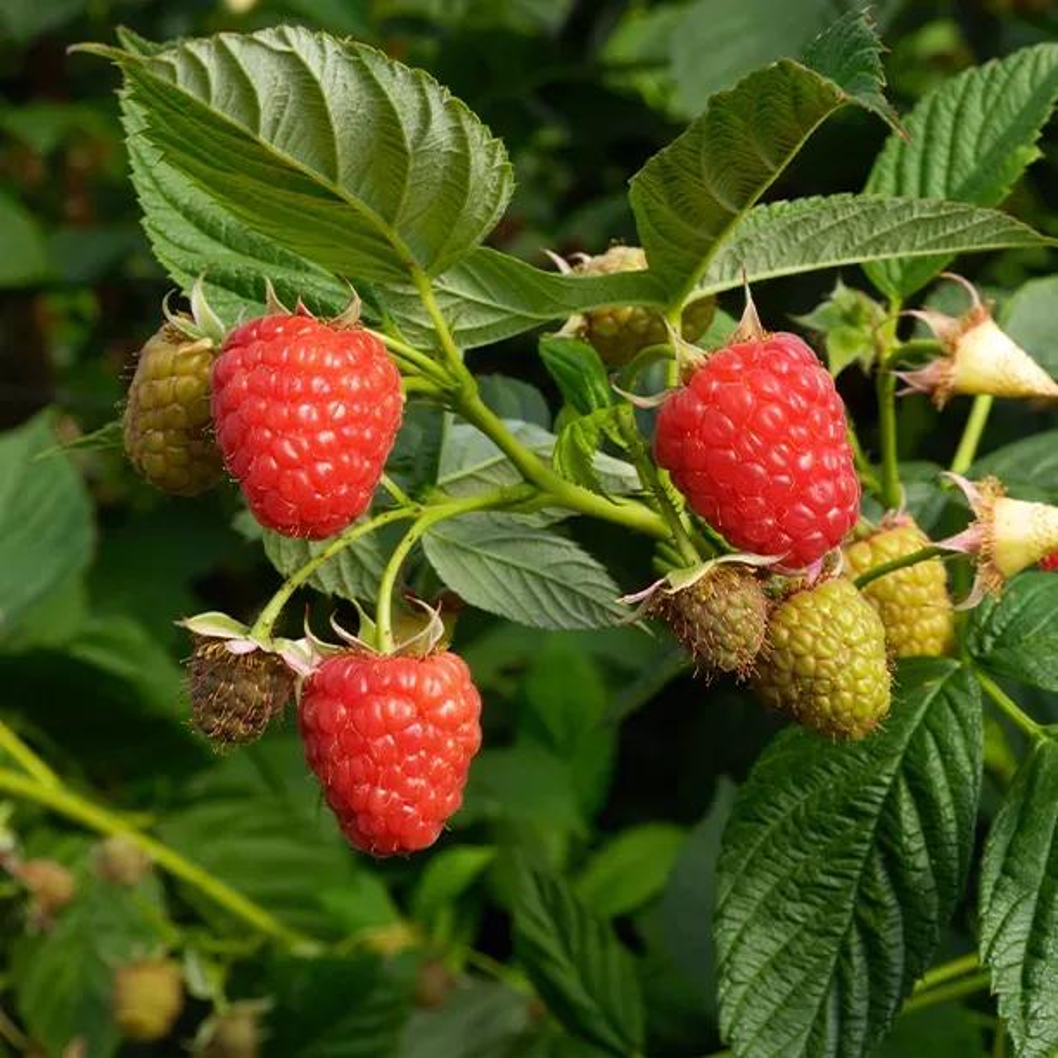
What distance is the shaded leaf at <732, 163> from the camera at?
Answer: Around 24.6 cm.
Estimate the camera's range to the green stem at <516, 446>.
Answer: Around 26.9 cm.
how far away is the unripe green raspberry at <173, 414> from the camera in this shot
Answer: Around 26.6 cm.
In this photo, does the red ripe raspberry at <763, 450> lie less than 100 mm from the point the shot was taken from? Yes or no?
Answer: No.
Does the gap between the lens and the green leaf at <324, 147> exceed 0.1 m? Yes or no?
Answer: Yes.
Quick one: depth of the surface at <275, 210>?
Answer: Around 25.3 cm.
